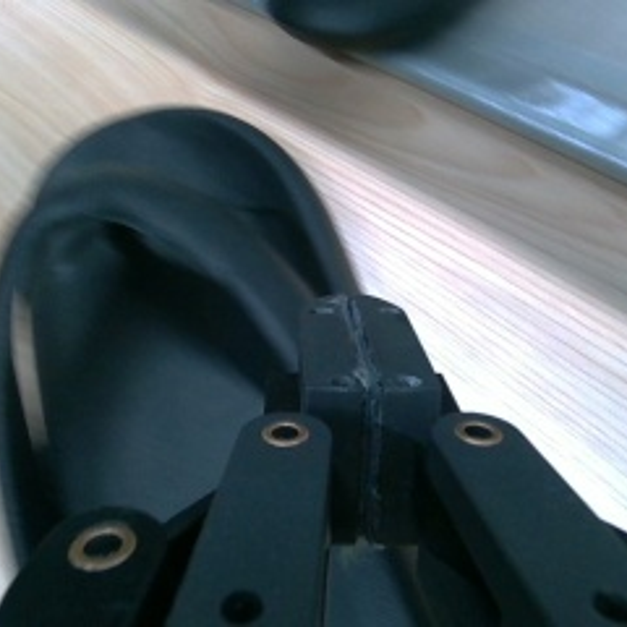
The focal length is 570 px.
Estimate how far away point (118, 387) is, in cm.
18.4
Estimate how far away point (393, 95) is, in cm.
23.2
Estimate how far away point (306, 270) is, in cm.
18.2
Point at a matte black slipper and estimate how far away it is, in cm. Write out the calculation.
Pixel: (147, 192)
Edge pixels: (6, 502), (269, 141)
Size in the image = √((269 - 6)² + (502 - 141)²) = 447 px
True size ≈ 15.6 cm
Distance = focal length × true size / size in the image = 570 × 15.6 / 447 = 19.9 cm
